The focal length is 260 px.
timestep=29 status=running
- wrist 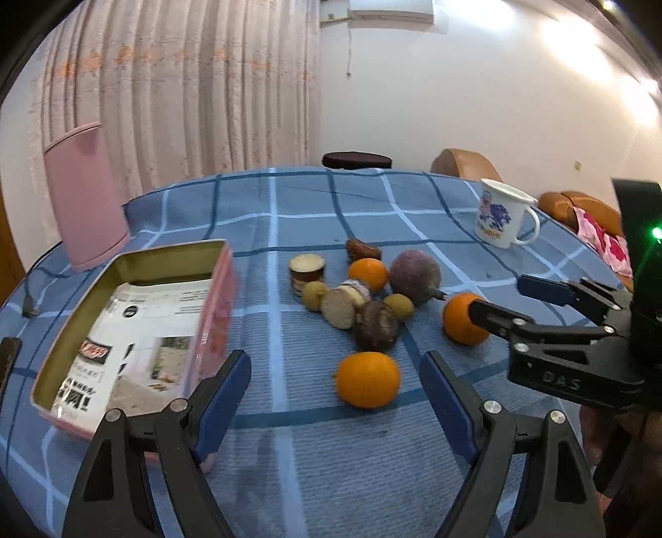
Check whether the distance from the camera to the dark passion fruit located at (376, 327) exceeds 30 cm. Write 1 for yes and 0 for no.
0
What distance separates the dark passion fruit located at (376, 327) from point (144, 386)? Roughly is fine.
~18 cm
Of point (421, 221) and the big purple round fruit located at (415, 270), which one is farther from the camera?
point (421, 221)
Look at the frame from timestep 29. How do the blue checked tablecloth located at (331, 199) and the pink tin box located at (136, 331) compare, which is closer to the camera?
the pink tin box
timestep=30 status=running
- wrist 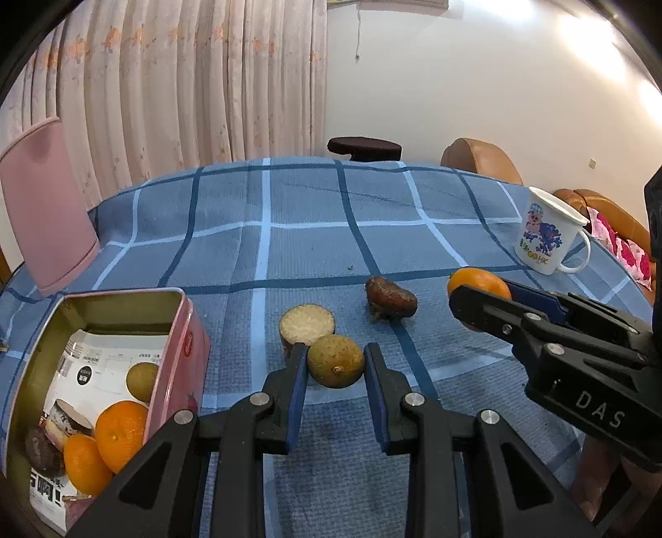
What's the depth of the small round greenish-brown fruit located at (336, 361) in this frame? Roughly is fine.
~10 cm
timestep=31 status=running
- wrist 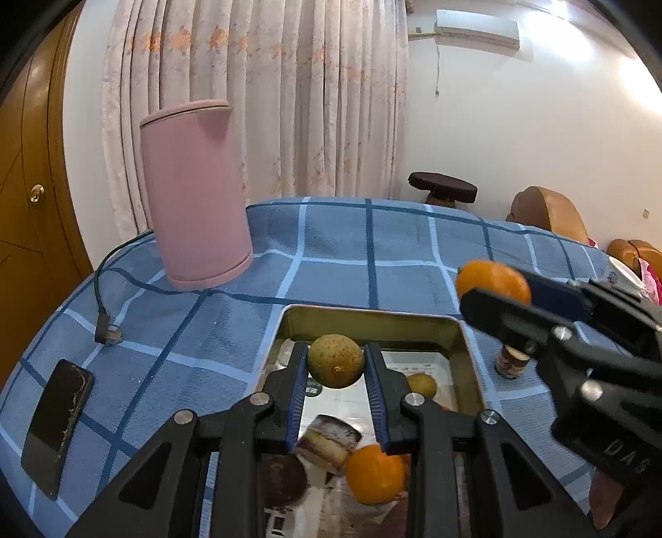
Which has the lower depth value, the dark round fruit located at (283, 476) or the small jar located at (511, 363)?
the dark round fruit
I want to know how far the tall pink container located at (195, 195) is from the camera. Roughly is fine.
~24 cm
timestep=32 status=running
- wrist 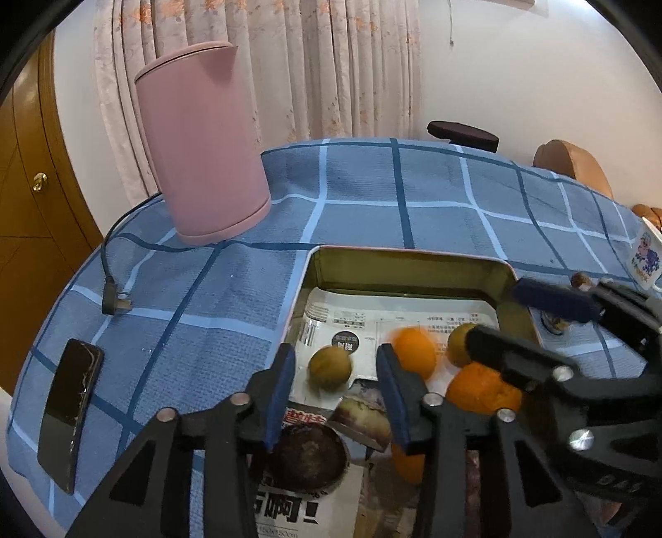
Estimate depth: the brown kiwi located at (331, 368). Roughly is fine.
~14 cm
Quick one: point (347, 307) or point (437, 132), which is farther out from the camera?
point (437, 132)
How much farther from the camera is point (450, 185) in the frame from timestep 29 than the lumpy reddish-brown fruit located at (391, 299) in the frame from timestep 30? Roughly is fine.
29 cm
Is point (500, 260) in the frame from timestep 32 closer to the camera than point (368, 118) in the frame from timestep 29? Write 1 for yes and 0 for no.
1
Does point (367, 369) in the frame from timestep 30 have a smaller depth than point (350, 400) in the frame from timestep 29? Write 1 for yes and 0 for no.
1
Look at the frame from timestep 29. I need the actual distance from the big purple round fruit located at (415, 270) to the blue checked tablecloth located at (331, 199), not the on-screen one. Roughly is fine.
~26 cm
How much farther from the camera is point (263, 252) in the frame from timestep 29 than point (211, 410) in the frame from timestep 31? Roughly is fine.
13 cm
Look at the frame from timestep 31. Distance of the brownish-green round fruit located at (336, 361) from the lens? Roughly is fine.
~10 cm
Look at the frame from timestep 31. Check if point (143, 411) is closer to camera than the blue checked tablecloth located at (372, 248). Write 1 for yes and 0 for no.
1
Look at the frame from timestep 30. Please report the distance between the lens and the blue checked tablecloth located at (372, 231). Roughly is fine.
~29 cm
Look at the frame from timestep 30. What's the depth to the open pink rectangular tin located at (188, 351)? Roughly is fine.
~13 cm
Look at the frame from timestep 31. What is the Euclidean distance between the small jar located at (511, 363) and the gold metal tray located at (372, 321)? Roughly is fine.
~14 cm
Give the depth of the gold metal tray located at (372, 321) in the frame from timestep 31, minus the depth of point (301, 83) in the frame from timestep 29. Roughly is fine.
-152 cm
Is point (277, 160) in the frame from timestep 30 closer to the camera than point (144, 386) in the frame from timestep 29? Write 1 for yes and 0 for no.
0
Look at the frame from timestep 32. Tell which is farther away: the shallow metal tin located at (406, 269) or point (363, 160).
point (363, 160)
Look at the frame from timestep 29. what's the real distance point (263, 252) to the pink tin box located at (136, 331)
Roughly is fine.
~17 cm
